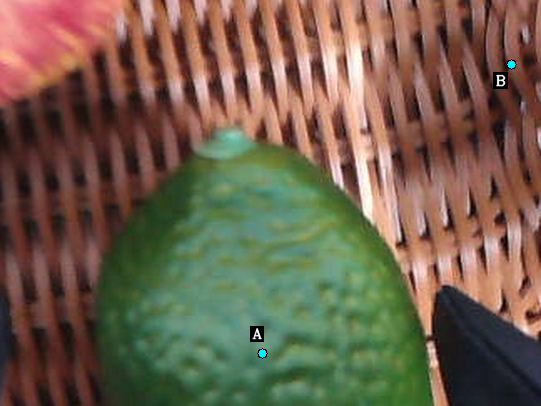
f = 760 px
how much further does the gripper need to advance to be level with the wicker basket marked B 44 mm.
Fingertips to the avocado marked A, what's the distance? 20 mm.
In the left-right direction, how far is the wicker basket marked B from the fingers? 57 mm right.
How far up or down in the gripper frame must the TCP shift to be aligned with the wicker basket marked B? 29 mm up.
